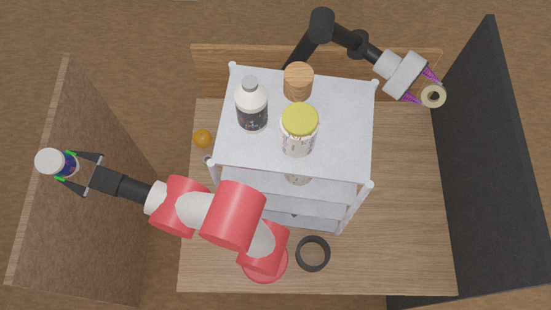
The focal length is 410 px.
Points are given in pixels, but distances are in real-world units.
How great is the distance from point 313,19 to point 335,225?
61.1cm

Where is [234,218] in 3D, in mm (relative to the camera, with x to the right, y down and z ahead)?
(-77, 119, 777)

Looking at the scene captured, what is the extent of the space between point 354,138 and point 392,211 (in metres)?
0.491

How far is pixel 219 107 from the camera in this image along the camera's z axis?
4.596 ft

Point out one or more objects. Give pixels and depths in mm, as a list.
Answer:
- jar [298, 130]: 744 mm
- cylinder [298, 81]: 839 mm
- bottle [56, 162]: 871 mm

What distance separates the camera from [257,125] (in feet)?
2.724

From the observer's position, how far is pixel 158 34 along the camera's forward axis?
2.492m

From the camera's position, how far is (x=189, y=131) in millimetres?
2236

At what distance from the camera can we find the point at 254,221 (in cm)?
80.3

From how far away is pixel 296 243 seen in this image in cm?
122.2

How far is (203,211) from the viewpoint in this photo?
830mm

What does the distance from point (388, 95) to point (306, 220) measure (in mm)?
658

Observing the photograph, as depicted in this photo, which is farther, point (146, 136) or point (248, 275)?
point (146, 136)

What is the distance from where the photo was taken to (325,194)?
3.172ft

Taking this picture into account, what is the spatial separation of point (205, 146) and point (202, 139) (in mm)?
28

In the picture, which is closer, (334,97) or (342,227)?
(334,97)

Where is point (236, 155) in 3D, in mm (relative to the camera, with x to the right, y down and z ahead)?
(-80, 2, 844)

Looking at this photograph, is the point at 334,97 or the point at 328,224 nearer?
the point at 334,97
